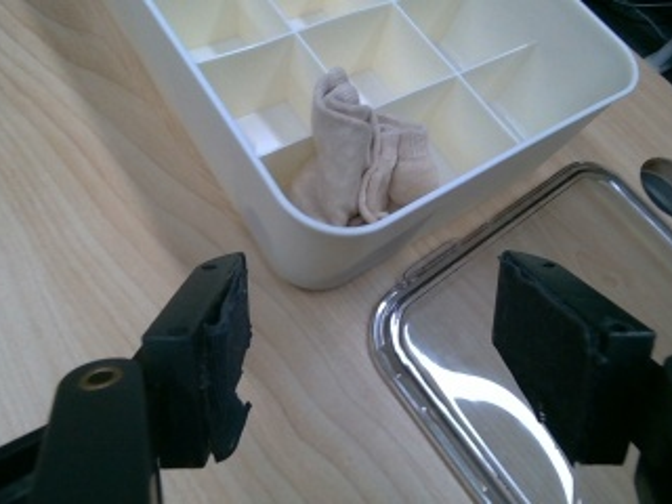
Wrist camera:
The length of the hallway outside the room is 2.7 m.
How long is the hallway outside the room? The hallway outside the room is 2.7 m long.
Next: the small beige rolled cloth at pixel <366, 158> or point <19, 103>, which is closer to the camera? small beige rolled cloth at pixel <366, 158>
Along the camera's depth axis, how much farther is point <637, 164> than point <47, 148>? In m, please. 0.074
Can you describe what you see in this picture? A white divided container with a folded beige cloth in one corner sits on a light wooden table next to a clear plastic lid, with two black gripper fingers in the foreground.
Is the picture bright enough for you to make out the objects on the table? Yes, the lighting is good enough to make out the objects clearly.
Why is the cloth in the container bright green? The cloth isn't green; it is beige.
